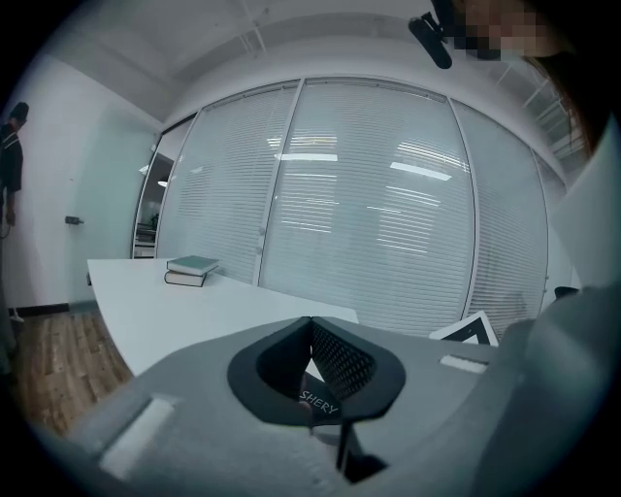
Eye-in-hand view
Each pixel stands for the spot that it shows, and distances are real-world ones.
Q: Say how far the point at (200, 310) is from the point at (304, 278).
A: roughly 44.6 cm
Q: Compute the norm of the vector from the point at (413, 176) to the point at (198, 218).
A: roughly 131.7 cm
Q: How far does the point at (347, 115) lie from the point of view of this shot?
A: roughly 69.1 cm
